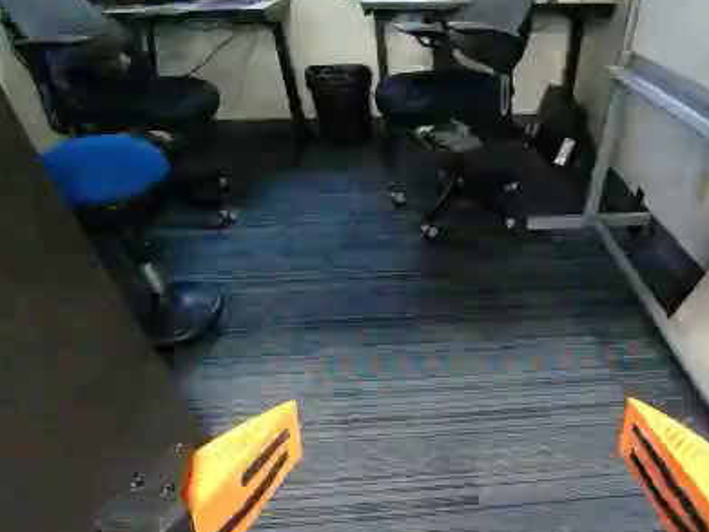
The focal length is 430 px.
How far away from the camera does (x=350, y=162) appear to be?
2597 millimetres

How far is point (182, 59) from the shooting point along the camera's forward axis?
2.928 metres

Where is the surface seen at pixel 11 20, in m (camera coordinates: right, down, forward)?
(-1.122, -0.809, 1.794)

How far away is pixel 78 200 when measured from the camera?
3.920ft

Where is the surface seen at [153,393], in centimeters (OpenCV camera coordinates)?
(-37.6, 24.7, 90.7)

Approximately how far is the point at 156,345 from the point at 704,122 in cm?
159.5

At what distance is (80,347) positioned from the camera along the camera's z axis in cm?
74.2

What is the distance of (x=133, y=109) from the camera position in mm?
1839

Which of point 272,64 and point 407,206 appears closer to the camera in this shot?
point 407,206

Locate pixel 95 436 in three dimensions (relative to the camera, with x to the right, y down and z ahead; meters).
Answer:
(-0.388, 0.264, 0.734)

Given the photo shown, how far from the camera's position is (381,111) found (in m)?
1.801

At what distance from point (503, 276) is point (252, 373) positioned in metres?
0.928

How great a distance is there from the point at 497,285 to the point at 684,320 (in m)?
0.630

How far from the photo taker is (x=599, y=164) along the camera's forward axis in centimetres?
156.2

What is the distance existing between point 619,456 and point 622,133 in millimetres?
1647

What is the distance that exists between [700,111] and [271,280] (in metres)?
1.465

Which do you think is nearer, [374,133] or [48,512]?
[48,512]

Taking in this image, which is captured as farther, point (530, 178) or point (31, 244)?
point (530, 178)

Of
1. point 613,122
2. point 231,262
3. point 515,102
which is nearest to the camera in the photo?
point 613,122

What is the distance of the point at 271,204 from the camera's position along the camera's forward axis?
225.8 cm

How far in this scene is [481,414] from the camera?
3.623 ft

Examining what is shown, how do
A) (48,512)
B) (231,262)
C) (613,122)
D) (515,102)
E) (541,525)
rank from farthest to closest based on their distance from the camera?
(515,102), (231,262), (613,122), (541,525), (48,512)

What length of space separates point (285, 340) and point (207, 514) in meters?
1.349
